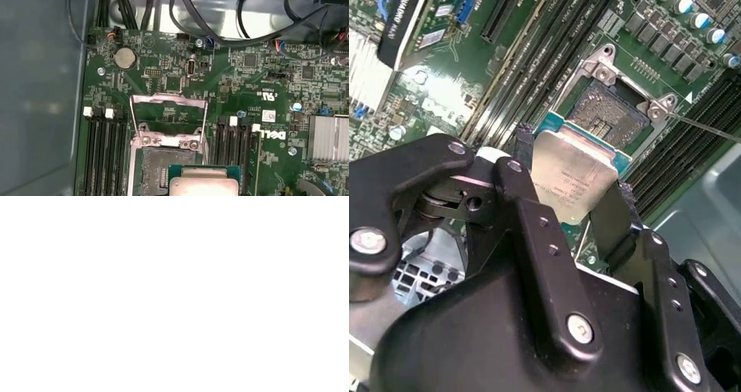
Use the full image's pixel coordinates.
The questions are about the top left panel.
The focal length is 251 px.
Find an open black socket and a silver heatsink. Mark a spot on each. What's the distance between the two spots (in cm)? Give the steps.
Open black socket: pixel (157, 174), depth ≈ 24.3 cm
Silver heatsink: pixel (334, 138), depth ≈ 23.4 cm
Difference across the image ≈ 17.1 cm
Depth difference = 24.3 - 23.4 = 0.9 cm
Straight-line distance = sqrt(difference across the image^2 + depth difference^2) = sqrt(17.1^2 + 0.9^2) = 17.1 cm
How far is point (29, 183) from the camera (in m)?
0.176
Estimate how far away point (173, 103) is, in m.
0.246
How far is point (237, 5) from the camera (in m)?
0.261
